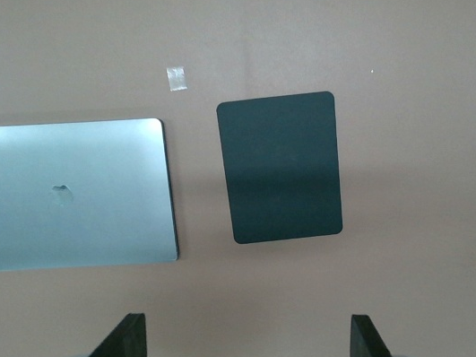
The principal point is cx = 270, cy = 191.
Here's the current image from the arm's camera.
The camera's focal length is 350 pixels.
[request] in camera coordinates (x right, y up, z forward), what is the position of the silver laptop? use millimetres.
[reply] (-278, -4, 492)
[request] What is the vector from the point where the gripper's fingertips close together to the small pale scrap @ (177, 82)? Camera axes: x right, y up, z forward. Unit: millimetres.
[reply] (-116, 210, 303)
